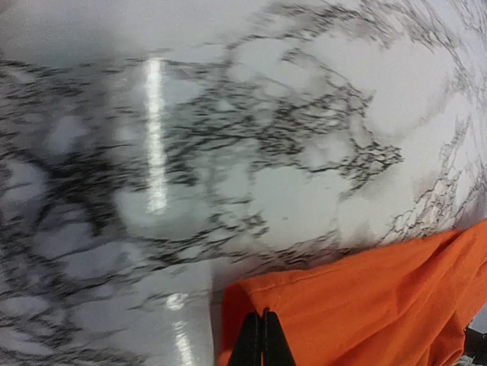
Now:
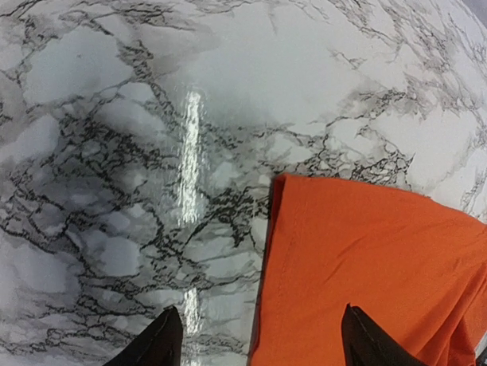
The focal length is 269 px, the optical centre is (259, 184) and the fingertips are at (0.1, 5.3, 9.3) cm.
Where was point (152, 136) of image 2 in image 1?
out of view
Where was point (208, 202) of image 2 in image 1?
[49, 175]
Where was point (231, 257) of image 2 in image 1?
[94, 249]
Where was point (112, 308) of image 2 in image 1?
out of view
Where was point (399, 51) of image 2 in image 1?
out of view
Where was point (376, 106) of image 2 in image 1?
[313, 24]
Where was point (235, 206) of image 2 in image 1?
[88, 177]
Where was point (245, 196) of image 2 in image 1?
[100, 161]
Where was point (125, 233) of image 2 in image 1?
out of view
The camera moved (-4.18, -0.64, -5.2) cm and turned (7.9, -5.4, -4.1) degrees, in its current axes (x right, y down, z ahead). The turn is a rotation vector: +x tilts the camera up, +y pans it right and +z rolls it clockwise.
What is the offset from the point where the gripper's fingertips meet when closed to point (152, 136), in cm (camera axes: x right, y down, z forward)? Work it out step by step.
Same point in image 1: out of view, so can't triangulate
Depth ~ 12.2 cm
Right of the camera ~ -5.2 cm
Down from the camera ~ -2.3 cm
Offset = (right, down, depth) - fingertips = (-5.2, -2.3, 12.2) - (0.1, 5.3, 9.3) = (-5.3, -7.6, 2.9) cm
Would closing now pinch that exact spot? no
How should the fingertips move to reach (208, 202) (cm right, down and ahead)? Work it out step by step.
Same point in image 1: (49, 175)
Lens distortion: too large to triangulate
Depth ~ 13.5 cm
Right of the camera = (x - centre x) * depth / focal length = (208 - 259) * 13.5 / 269 = -2.6 cm
Down from the camera = (y - centre y) * depth / focal length = (202 - 184) * 13.5 / 269 = 0.9 cm
Offset = (right, down, depth) - fingertips = (-2.6, 0.9, 13.5) - (0.1, 5.3, 9.3) = (-2.7, -4.4, 4.2) cm
Would closing now pinch that exact spot? no
